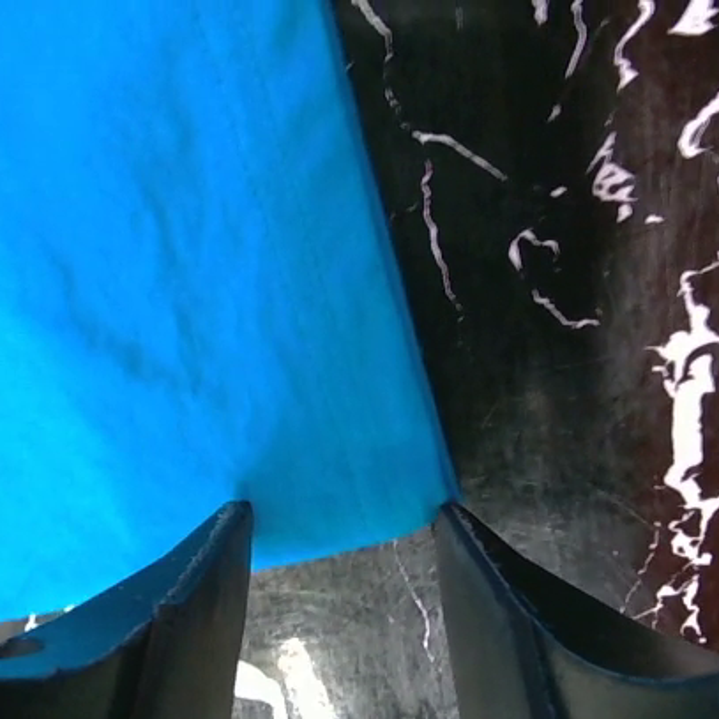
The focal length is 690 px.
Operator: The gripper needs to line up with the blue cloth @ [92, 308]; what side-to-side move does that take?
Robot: 4.8 centimetres to the left.
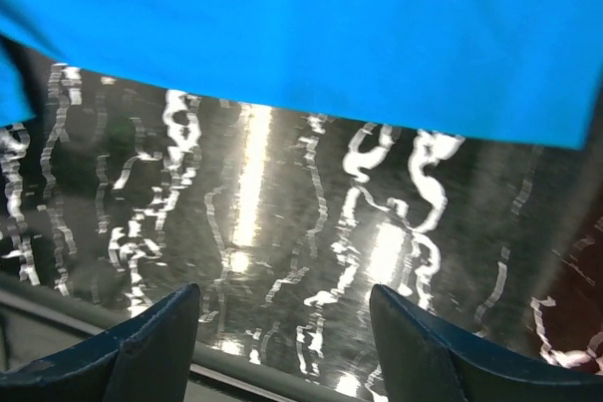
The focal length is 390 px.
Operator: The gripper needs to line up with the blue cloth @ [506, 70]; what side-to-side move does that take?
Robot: 12.0 centimetres to the right.
